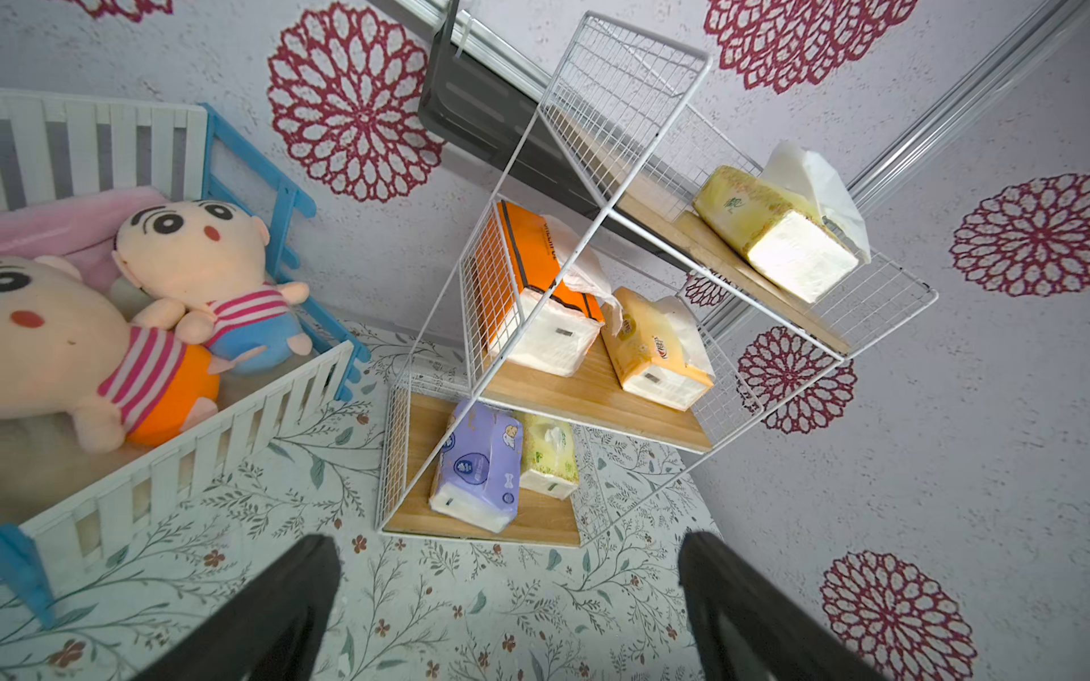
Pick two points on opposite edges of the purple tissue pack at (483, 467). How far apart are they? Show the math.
True span: about 10.8 cm
Edge pixels: (439, 456), (519, 476)
Span in the image = sqrt((519 - 439)^2 + (476 - 456)^2) = 82 px
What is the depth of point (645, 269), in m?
0.76
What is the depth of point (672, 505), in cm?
75.3
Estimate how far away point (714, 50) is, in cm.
49.7
